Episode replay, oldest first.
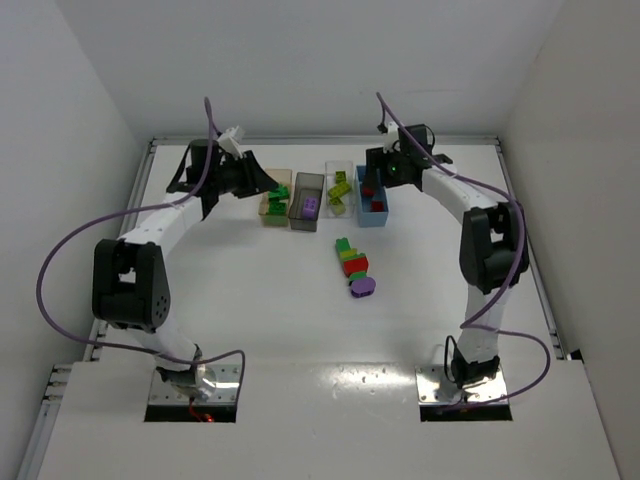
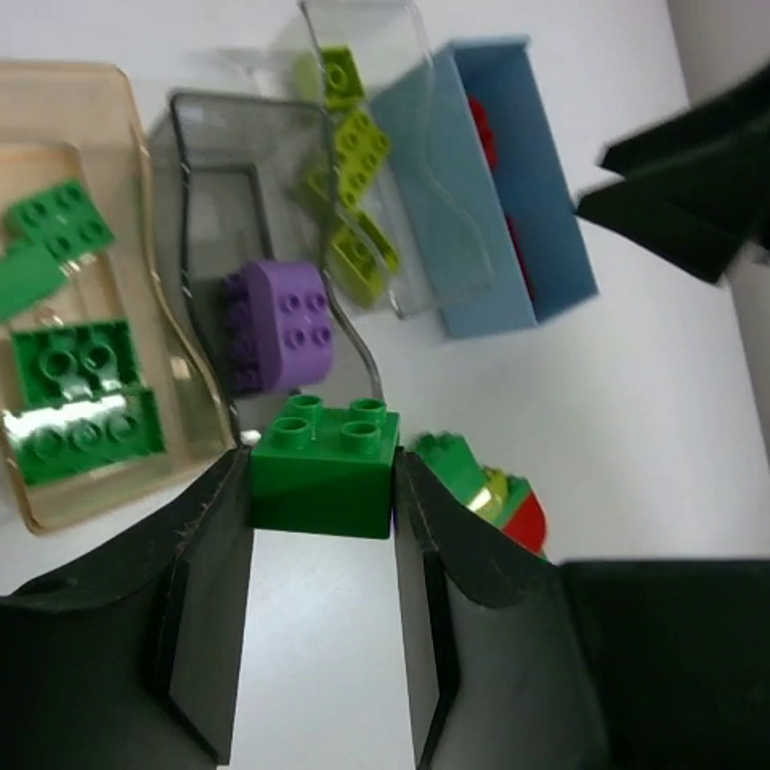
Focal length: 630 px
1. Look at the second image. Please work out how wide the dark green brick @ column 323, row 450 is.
3 centimeters
